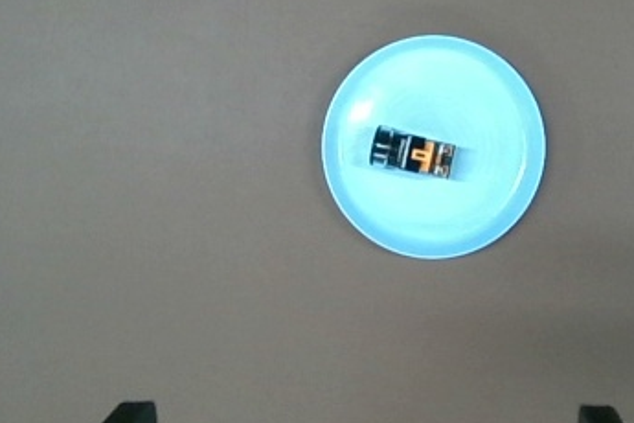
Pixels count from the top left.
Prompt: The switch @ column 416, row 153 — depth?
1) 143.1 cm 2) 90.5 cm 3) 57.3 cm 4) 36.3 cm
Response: 3

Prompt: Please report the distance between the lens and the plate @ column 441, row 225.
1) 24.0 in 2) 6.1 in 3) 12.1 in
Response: 1

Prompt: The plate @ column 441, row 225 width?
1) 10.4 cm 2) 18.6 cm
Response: 2

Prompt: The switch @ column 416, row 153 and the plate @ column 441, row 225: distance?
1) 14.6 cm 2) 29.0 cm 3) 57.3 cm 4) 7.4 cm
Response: 4

